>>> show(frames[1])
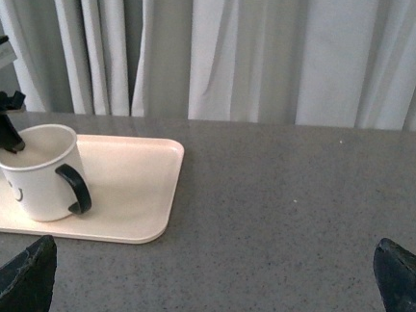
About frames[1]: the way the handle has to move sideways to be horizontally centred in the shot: right.
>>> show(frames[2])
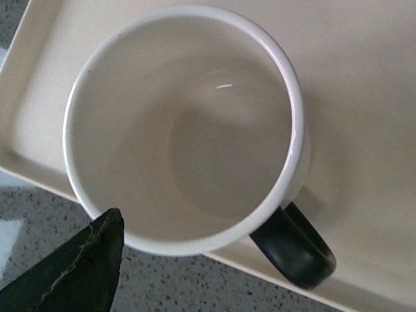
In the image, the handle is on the right.
